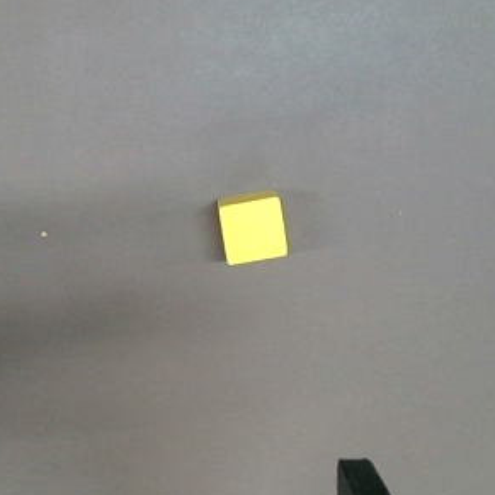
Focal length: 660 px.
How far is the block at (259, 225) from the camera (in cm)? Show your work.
Real size ≈ 5.3 cm
Edges: (220, 233), (285, 221)
Apparent size = √((285 − 220)² + (233 − 221)²) = 66 px
Distance from the camera = focal length × real size ÷ apparent size = 660 × 5.3 ÷ 66 = 53.0 cm
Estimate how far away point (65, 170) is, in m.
0.574
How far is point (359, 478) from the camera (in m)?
0.137
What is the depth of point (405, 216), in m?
0.572
